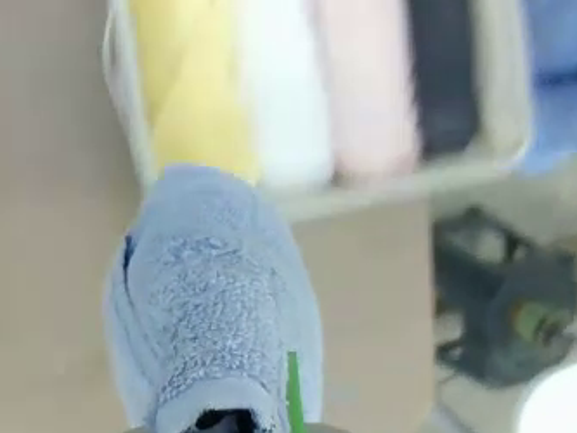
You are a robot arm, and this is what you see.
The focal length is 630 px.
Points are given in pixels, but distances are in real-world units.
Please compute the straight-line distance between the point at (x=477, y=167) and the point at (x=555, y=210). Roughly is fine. 156cm
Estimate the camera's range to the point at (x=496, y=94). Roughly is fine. 47cm
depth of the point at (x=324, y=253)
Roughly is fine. 58cm
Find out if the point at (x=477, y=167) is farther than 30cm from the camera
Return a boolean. True
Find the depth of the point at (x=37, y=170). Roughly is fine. 49cm
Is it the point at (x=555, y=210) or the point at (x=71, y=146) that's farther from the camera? The point at (x=555, y=210)
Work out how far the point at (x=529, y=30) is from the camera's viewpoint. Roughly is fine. 53cm
